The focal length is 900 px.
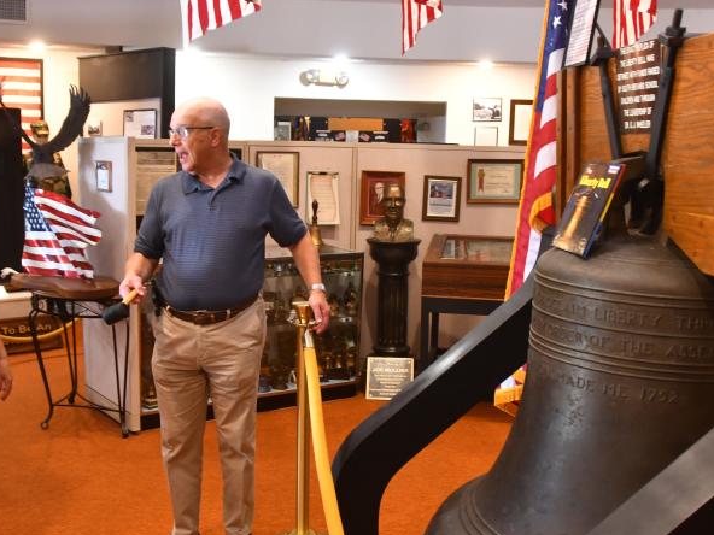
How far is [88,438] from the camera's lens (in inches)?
207

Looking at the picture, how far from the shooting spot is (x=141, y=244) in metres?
3.54

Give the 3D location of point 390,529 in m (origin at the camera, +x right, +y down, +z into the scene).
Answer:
(0.15, 1.21, 4.08)

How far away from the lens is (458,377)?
2068 mm

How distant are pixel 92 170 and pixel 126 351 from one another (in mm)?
1157

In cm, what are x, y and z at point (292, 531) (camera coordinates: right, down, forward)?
(-27, 113, 378)

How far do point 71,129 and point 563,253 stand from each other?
5113mm

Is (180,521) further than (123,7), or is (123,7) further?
(123,7)

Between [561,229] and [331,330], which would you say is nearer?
[561,229]

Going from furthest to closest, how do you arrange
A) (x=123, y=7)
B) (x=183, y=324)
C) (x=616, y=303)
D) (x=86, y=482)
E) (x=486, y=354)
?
1. (x=123, y=7)
2. (x=86, y=482)
3. (x=183, y=324)
4. (x=486, y=354)
5. (x=616, y=303)

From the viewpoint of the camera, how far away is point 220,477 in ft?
15.4

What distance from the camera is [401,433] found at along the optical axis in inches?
83.8

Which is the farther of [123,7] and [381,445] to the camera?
[123,7]

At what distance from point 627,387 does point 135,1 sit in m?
8.96

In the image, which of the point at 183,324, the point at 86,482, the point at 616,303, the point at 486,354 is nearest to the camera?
the point at 616,303

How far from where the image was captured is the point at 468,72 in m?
11.2

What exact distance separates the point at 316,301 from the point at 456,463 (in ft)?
6.54

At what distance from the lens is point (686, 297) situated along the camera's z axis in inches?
58.6

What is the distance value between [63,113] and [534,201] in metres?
7.88

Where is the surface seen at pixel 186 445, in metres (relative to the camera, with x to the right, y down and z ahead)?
(-0.69, 0.72, 3.60)

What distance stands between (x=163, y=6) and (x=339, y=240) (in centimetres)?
449

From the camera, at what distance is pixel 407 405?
6.86ft

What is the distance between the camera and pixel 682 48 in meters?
1.50
